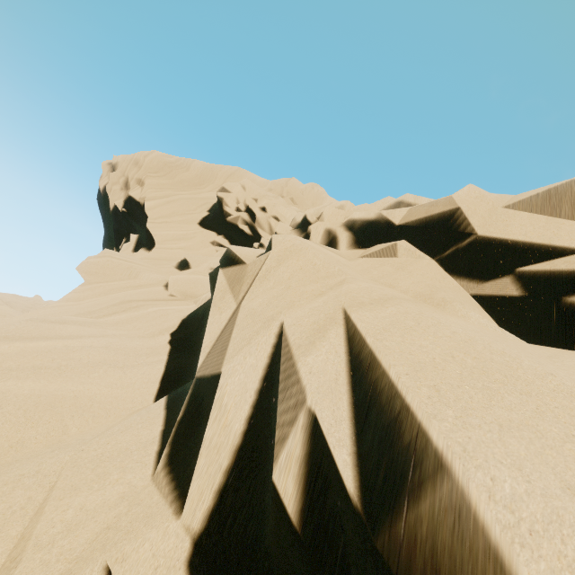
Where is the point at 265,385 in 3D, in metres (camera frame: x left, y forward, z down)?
(0.13, 1.74, 0.59)

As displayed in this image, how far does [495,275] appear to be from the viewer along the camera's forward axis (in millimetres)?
3176

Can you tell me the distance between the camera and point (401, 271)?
3545 mm

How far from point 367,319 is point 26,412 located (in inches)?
123

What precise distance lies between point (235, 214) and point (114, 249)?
1064 cm

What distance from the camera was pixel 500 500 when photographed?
0.62m

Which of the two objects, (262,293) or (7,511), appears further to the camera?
(262,293)

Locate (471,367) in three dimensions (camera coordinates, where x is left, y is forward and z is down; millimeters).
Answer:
(-738, 1155, 320)

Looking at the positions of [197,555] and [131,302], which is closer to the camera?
[197,555]

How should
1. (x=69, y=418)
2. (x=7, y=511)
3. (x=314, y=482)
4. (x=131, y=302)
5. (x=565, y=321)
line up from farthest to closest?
(x=131, y=302)
(x=69, y=418)
(x=565, y=321)
(x=7, y=511)
(x=314, y=482)

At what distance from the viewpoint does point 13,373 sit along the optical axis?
3.00 m

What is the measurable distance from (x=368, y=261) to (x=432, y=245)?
0.90 m

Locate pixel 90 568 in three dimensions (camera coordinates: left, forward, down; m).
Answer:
(0.92, 1.34, 1.31)

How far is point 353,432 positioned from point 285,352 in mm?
677

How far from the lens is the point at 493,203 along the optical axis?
3965mm

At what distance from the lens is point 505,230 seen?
3326mm

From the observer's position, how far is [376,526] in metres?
0.80

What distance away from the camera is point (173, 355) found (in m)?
4.22

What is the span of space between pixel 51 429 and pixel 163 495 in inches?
67.3

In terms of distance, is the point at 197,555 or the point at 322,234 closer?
the point at 197,555

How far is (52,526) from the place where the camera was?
162 centimetres

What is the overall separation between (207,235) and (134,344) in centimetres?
1037

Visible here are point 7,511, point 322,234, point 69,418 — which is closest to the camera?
point 7,511
